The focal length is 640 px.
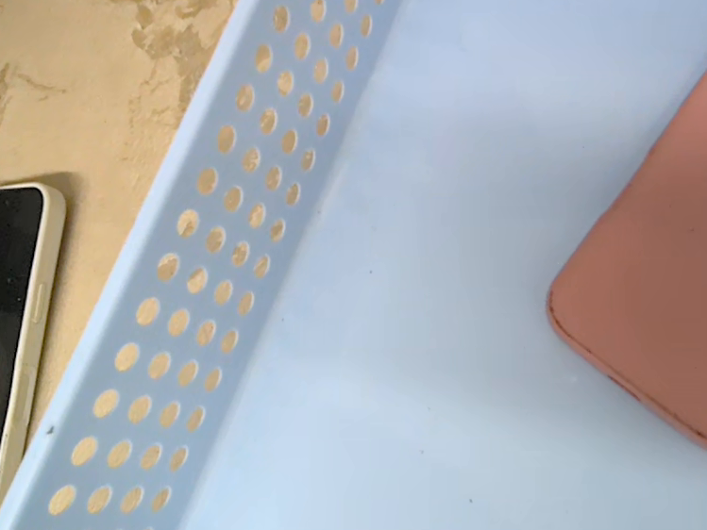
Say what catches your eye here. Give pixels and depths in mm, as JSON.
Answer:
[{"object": "pale blue storage box", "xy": [247, 175], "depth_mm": 230}]

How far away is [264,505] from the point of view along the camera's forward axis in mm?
248

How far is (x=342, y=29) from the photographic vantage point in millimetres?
251

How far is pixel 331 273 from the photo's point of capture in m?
0.26

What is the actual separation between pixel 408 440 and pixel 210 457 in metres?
0.08

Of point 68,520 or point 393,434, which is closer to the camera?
point 68,520

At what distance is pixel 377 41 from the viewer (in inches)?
10.82

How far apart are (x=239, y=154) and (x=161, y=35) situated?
163 millimetres

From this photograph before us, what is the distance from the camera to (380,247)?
0.26 meters

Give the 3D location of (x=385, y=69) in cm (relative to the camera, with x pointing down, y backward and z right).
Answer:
(-8.1, -27.9, 1.4)

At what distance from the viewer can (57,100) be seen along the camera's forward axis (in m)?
0.36

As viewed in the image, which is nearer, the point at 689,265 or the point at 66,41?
the point at 689,265

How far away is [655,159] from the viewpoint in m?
0.22

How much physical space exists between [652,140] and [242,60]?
0.15m

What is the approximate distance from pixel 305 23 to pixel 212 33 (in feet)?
0.39

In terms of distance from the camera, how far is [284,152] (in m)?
0.24

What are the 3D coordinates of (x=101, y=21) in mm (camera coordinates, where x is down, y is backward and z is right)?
(-134, -369, -147)

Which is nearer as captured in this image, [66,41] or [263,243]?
[263,243]
